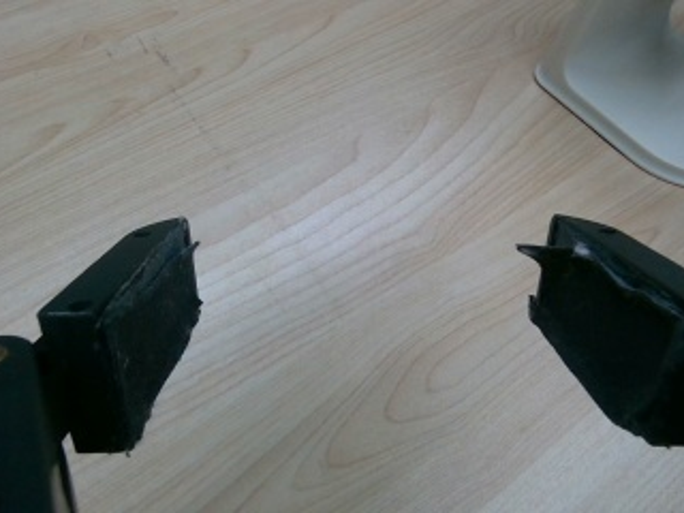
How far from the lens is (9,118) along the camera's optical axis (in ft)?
0.827

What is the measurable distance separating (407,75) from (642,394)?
0.248 m

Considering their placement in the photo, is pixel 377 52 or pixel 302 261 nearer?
pixel 302 261

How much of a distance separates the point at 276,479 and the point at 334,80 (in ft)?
0.721

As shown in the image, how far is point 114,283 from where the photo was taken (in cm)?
7.7

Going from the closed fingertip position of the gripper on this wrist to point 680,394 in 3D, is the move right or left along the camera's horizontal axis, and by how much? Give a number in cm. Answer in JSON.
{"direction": "right", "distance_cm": 5.1}

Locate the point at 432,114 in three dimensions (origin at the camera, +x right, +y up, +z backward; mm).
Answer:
(53, 83, -272)

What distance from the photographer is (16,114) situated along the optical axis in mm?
254

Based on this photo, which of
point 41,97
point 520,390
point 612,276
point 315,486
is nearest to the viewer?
point 612,276

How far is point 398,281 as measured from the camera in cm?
22.1

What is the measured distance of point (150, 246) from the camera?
91mm

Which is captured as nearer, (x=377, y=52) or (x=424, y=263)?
(x=424, y=263)

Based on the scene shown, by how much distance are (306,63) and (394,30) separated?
2.62 inches

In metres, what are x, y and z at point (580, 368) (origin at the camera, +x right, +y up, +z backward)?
(0.049, -0.023, -0.095)

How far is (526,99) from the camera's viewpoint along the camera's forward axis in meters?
0.283

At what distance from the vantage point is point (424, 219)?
0.780ft

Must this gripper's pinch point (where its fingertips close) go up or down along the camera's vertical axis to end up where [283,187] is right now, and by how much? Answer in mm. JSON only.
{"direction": "up", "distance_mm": 32}

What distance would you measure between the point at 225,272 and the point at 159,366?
0.132 m

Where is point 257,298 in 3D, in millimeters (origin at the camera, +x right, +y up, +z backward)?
(-39, -19, -212)

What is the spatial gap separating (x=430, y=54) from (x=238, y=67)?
0.122 metres

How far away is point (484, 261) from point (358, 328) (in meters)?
0.072

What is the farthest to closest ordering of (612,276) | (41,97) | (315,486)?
(41,97) → (315,486) → (612,276)

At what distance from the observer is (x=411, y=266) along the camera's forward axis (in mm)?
225

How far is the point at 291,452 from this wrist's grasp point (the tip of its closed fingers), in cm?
11.3

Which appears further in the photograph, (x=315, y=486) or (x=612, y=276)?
(x=315, y=486)

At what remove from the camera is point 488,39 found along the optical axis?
0.308 meters

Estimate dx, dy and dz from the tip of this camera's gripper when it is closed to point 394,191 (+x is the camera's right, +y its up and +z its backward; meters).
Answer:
(0.024, 0.030, -0.137)
